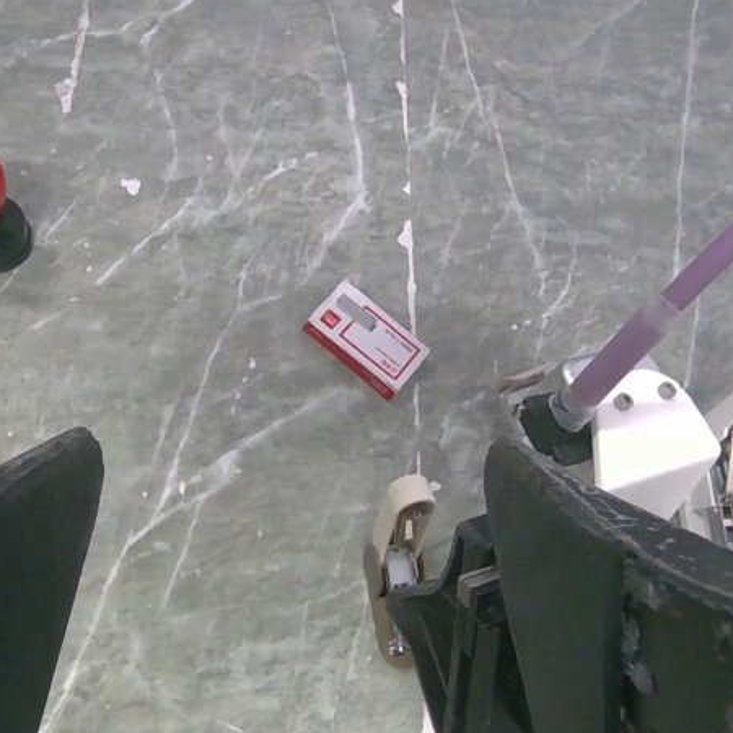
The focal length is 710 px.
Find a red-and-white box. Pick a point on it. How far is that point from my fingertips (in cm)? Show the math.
Where the fingertips would meet: at (290, 447), depth ≈ 14.9 cm
Red-and-white box: at (352, 326), depth ≈ 42.0 cm
Forward = object depth - fingertip depth = 42.0 - 14.9 = 27.1 cm
Right of the fingertips ≈ 2.6 cm
Down from the fingertips ≈ -4.0 cm
Total distance = sqrt(forward^2 + right^2 + down^2) = sqrt(27.1^2 + 2.6^2 + (-4.0)^2) = 27.5 cm
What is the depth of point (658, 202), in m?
0.519
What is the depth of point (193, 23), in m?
0.486
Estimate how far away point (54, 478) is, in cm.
12.1
